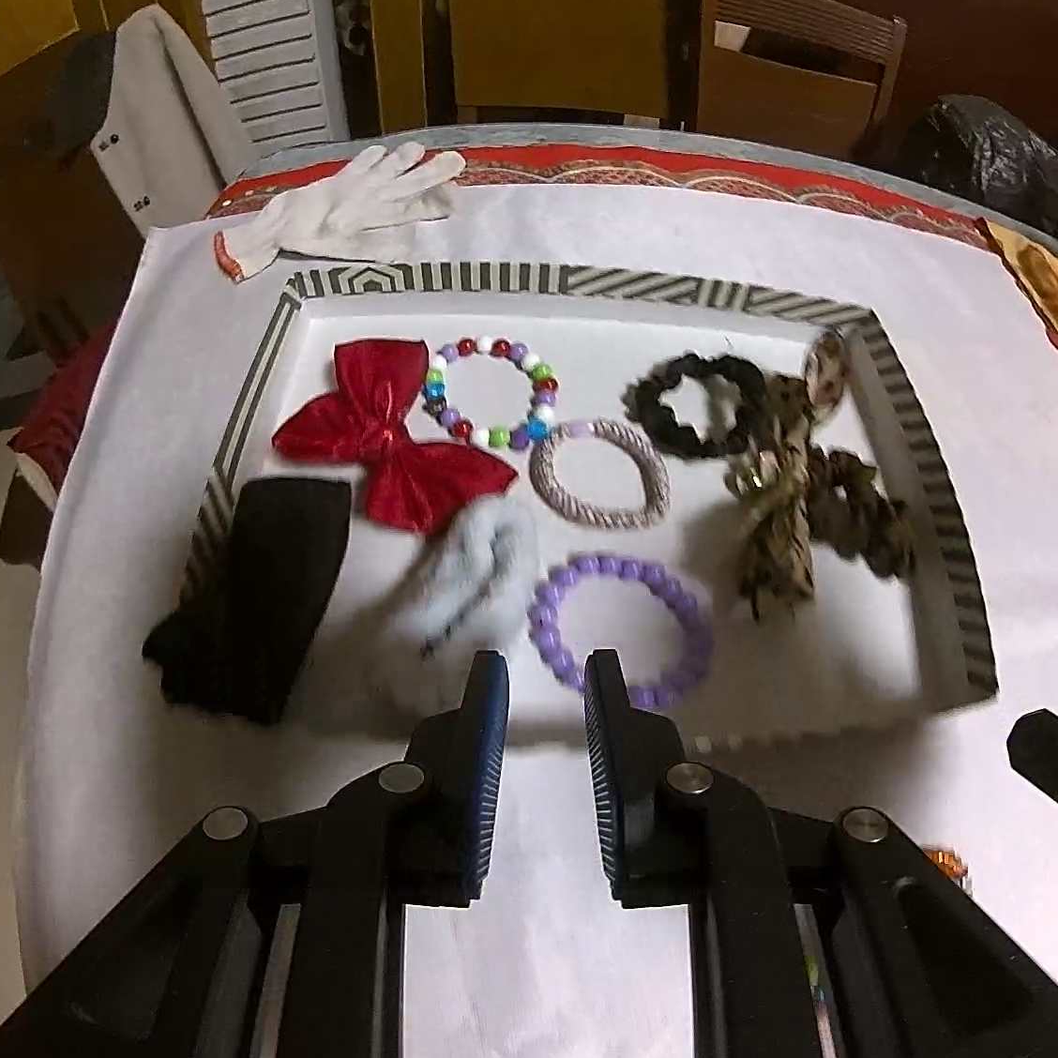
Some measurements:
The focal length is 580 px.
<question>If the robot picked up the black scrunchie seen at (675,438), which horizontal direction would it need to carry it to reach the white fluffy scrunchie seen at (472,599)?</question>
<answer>Left</answer>
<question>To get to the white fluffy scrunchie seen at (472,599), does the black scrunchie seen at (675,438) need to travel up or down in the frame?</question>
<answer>Down</answer>
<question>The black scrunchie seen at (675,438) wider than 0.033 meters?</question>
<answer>Yes</answer>
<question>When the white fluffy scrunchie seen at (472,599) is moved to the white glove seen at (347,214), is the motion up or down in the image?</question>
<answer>Up</answer>
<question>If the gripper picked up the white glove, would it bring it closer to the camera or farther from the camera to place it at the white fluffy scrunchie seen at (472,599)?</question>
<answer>Closer</answer>
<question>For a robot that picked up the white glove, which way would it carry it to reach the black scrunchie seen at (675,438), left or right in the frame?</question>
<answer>Right</answer>
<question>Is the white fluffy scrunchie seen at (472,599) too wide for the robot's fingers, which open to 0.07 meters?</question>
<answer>No</answer>
